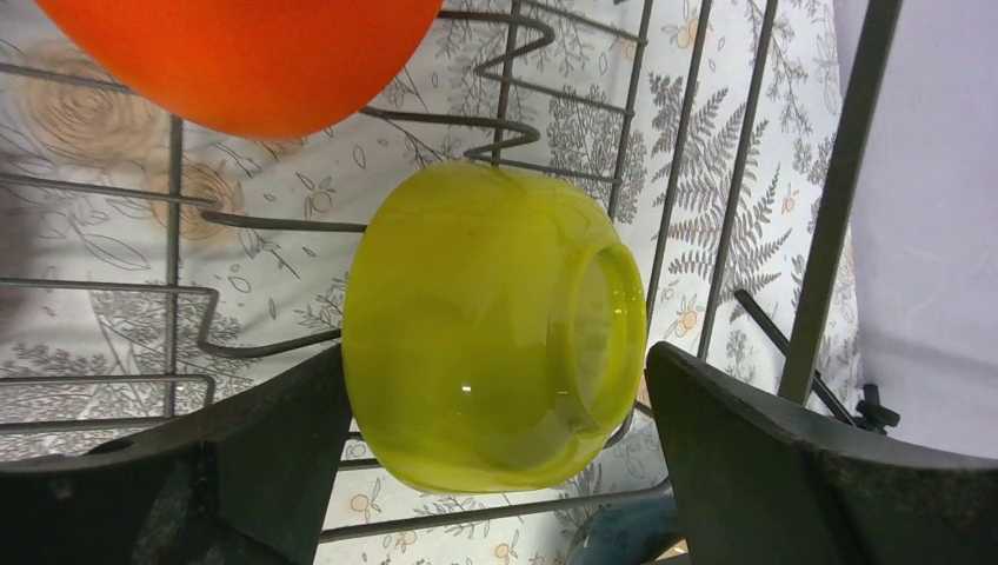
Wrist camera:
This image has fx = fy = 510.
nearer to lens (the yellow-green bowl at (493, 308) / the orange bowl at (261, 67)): the orange bowl
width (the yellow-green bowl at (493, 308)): 9.3 cm
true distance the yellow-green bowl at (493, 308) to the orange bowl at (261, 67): 7.2 cm
